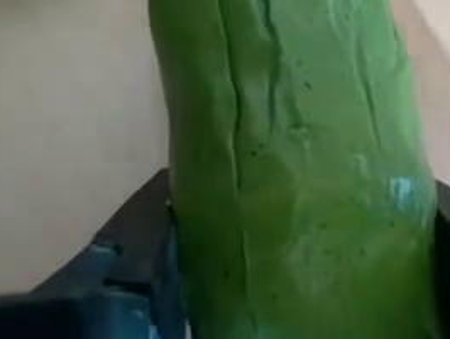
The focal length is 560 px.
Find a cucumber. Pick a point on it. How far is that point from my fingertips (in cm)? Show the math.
Where the fingertips would meet: pixel (312, 211), depth ≈ 10.9 cm
Cucumber: pixel (301, 177), depth ≈ 7.6 cm
Ahead = object depth - fingertip depth = 7.6 - 10.9 = -3.3 cm
Right of the fingertips ≈ -0.5 cm
Down from the fingertips ≈ -1.0 cm
Total distance = √(ahead² + right² + down²) = √((-3.3)² + (-0.5)² + (-1.0)²) = 3.5 cm
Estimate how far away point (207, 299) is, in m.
0.079
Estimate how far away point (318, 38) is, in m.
0.079
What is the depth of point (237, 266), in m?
0.077
